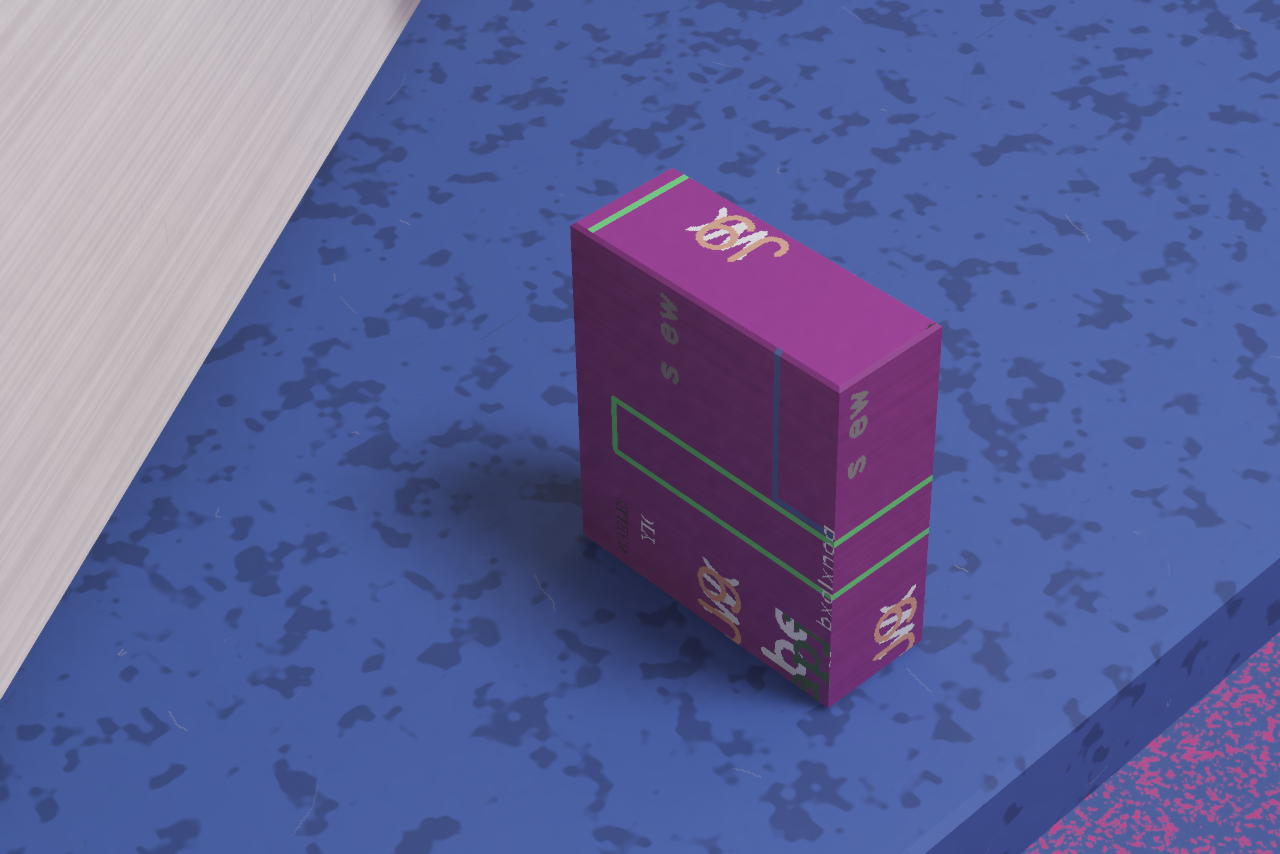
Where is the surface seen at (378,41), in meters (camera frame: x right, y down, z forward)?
(-0.046, -0.068, 0.494)

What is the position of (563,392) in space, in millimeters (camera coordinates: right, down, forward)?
(-17, -8, 620)

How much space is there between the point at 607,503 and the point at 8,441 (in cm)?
21.5

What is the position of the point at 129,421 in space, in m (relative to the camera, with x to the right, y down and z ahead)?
(-0.075, -0.001, 0.409)

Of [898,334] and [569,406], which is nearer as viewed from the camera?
[898,334]

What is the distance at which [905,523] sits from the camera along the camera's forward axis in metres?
0.531

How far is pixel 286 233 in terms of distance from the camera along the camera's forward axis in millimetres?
667

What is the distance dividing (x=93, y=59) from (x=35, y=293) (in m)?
0.033

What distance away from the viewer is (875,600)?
0.537m

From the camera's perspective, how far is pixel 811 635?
0.536 m

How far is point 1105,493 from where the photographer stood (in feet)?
1.939

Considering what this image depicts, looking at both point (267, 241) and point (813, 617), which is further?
point (813, 617)

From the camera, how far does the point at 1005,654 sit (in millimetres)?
555

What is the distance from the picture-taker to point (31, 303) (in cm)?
37.0

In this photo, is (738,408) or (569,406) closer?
(738,408)

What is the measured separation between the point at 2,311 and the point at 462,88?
14.22 inches

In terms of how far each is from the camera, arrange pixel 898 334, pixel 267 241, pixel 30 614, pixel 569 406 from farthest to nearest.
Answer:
pixel 569 406, pixel 898 334, pixel 267 241, pixel 30 614

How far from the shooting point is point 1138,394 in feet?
2.021

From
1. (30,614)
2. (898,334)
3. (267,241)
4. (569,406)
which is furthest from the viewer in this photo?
(569,406)

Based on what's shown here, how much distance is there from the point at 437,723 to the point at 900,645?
9.3 cm

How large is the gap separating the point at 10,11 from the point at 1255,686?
56.41 inches

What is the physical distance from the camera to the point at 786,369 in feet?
1.643

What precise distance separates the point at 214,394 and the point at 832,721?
167 mm
